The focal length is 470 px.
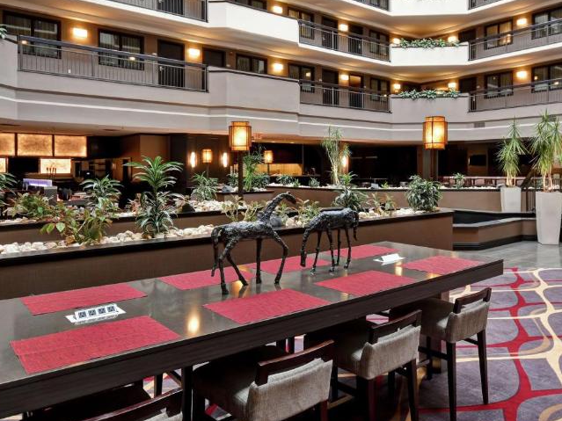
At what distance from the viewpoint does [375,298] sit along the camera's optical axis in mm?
2526

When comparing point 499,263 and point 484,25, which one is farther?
point 484,25

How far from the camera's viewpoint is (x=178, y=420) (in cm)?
176

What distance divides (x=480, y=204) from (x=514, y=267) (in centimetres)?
533

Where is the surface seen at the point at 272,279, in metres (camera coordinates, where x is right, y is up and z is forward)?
(-0.05, -0.42, 2.92)

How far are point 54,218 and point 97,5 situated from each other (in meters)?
10.4

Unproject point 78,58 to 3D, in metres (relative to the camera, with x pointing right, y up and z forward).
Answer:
(-5.51, 4.19, 13.35)

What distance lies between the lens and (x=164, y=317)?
2222 millimetres

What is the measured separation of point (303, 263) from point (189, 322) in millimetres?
1266

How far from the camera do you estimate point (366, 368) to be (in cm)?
241

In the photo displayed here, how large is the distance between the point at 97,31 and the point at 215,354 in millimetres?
14665

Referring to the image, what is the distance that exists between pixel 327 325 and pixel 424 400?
1.43 m

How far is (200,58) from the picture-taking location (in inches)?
634

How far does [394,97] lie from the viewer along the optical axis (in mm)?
19304

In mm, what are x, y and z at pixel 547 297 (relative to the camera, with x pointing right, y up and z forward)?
(3302, -1079, 5558)

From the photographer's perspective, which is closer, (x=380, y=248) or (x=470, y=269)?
(x=470, y=269)

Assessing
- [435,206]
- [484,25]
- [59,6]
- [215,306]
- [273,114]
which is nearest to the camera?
[215,306]

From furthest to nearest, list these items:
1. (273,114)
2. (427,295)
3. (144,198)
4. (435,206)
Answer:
(273,114) → (435,206) → (144,198) → (427,295)

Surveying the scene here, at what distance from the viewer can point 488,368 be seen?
12.0 ft

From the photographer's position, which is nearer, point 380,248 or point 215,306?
point 215,306

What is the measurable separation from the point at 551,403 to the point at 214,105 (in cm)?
1317

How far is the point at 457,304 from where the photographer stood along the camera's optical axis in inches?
114

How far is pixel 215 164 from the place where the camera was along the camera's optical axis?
16.0 metres
